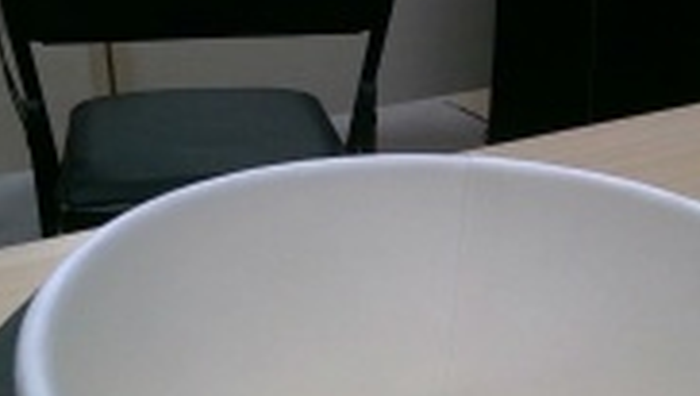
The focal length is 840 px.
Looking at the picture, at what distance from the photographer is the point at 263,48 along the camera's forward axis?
156.8 cm

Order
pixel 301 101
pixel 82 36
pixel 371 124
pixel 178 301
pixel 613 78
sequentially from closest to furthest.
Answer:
pixel 178 301 → pixel 82 36 → pixel 371 124 → pixel 301 101 → pixel 613 78

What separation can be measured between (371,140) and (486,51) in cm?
79.4

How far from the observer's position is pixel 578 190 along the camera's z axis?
0.340 feet

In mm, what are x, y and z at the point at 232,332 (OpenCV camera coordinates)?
(-14, 16, 97)

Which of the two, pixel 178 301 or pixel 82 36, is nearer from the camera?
pixel 178 301

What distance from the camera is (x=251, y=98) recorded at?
130.6cm

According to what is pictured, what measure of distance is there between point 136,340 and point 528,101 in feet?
4.97

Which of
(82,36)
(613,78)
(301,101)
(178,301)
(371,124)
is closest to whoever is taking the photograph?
(178,301)

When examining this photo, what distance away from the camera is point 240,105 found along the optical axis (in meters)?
1.27

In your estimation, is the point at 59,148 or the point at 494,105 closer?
the point at 59,148

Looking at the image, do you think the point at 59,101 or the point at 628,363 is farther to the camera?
the point at 59,101

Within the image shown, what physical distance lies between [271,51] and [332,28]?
577 millimetres

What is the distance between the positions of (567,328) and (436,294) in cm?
1.7

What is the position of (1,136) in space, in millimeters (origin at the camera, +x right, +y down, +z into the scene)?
(-569, -100, 1363)

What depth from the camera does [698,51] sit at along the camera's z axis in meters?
1.37

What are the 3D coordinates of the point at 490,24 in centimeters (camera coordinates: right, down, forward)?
(30.2, -37.2, 182.6)

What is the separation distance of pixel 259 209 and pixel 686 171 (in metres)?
0.48

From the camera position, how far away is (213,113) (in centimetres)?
124.5

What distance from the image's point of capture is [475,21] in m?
1.81

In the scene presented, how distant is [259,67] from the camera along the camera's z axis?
5.190 ft

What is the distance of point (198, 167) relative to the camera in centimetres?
106.9
